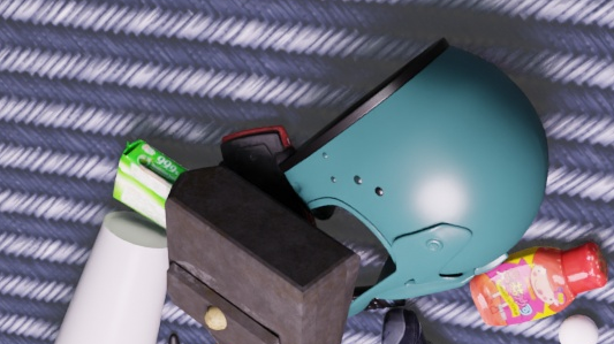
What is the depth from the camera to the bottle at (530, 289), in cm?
107.4
